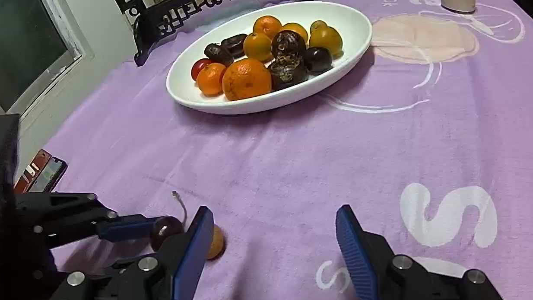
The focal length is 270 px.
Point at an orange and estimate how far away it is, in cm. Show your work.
Pixel: (245, 79)
Edges: (222, 83), (270, 73)
Apparent size = sqrt((270 - 222)^2 + (83 - 73)^2) = 49 px
Real size ≈ 4.4 cm
Distance from the camera = focal length * real size / apparent size = 270 * 4.4 / 49 = 24.2 cm
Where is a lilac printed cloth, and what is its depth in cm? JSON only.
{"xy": [466, 143], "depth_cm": 16.8}
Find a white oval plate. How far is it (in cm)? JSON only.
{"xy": [353, 26], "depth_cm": 30.0}
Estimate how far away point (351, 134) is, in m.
0.211
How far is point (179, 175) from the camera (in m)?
0.230
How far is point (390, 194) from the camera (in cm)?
16.4
